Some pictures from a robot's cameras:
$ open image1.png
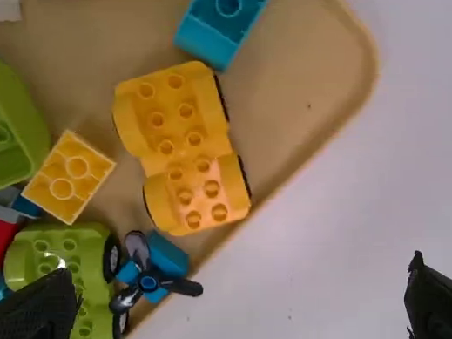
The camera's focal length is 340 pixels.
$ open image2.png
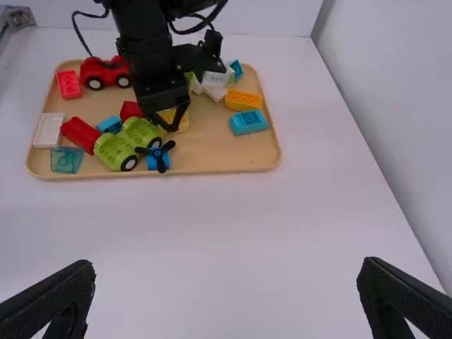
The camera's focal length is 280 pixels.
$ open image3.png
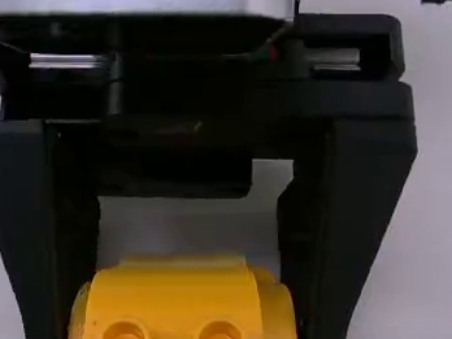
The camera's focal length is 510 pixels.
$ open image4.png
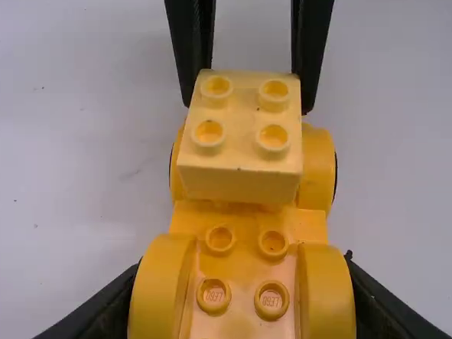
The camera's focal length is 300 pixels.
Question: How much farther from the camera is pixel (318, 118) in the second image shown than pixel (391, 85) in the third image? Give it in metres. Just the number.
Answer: 0.419

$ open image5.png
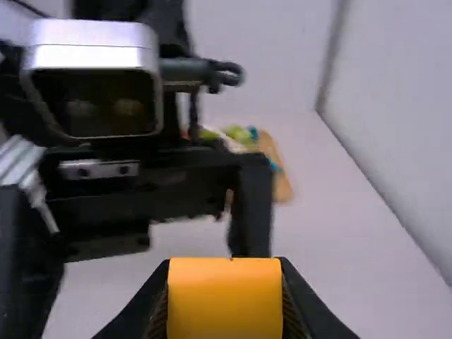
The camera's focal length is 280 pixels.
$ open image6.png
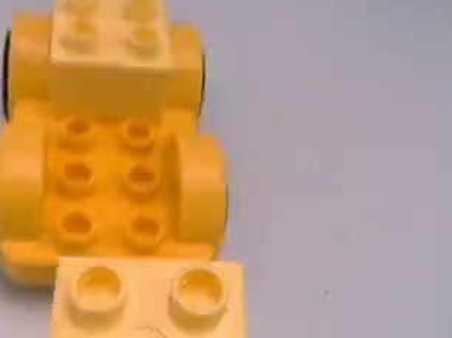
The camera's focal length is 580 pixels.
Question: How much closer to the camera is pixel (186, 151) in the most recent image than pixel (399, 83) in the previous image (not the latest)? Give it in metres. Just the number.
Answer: 0.348

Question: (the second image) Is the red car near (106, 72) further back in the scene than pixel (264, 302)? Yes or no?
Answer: yes

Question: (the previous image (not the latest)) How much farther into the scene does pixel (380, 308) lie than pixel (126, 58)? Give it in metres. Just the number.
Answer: 0.268

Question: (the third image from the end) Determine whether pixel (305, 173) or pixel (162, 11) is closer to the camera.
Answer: pixel (305, 173)

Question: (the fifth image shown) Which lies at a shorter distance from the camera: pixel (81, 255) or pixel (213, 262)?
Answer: pixel (213, 262)

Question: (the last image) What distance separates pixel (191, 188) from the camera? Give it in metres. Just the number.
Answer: 0.138

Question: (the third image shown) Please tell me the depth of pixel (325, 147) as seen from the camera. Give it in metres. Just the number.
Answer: 0.111

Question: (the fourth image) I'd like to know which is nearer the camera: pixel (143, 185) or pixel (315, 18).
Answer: pixel (315, 18)

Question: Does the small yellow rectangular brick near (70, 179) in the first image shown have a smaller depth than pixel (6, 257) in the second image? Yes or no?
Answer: yes

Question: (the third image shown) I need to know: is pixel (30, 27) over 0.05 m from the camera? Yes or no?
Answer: yes

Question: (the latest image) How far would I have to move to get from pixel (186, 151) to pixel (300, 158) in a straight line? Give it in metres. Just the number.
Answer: 0.066

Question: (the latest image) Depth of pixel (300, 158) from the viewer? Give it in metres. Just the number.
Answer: 0.200

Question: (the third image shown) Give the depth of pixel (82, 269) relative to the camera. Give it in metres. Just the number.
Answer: 0.128

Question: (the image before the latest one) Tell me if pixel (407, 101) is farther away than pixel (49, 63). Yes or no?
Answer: yes

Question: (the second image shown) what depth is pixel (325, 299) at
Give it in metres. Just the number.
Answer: 0.346

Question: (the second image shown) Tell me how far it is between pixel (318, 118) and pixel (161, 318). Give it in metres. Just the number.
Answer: 0.428

